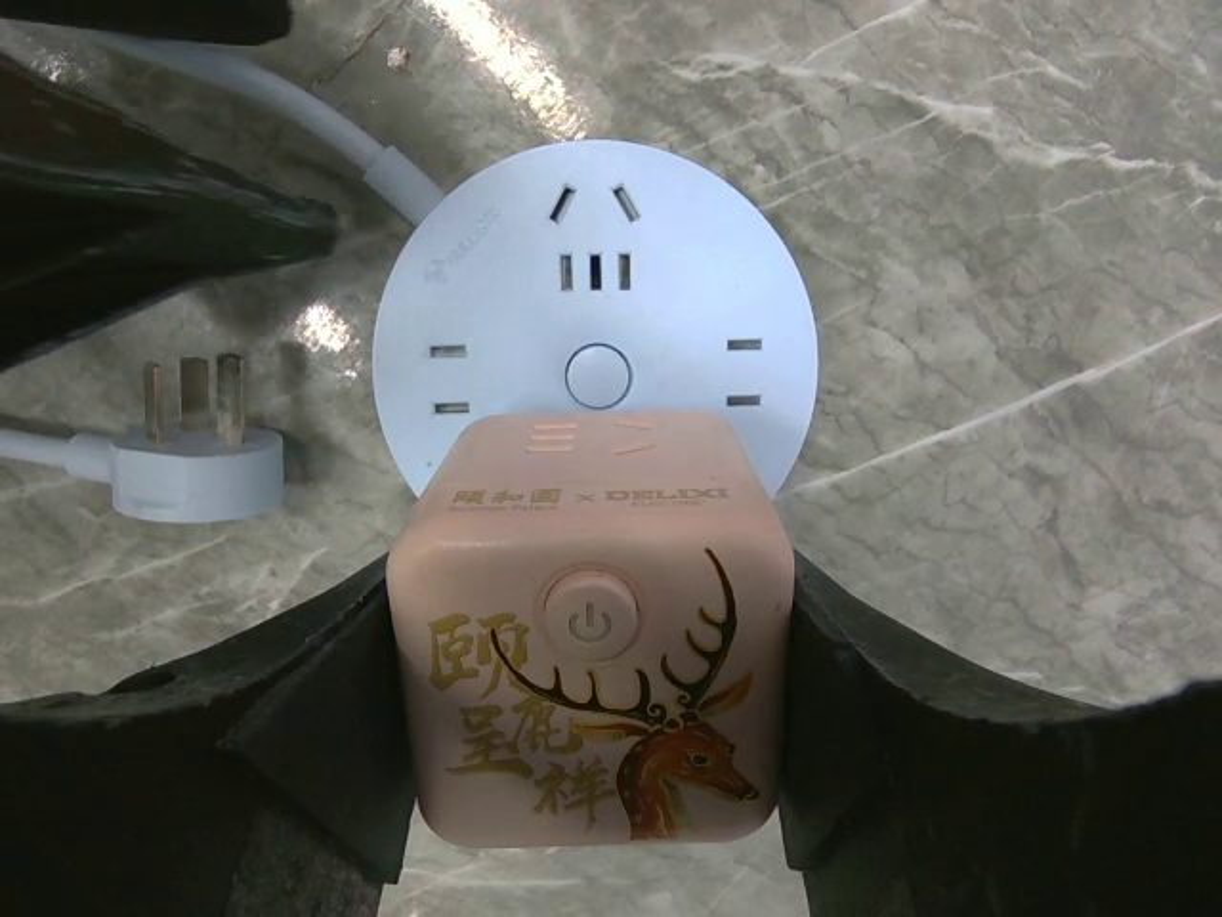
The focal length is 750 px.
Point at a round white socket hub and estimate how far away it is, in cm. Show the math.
Location: (596, 276)
Edges: (379, 316), (812, 316)
Span in the image = 812 - 379 = 433 px
Physical span ≈ 9.5 cm
Distance = focal length × physical span / span in the image = 750 × 9.5 / 433 = 16.5 cm
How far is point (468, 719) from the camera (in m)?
0.106
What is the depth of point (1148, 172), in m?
0.193
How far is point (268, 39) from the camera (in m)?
0.163
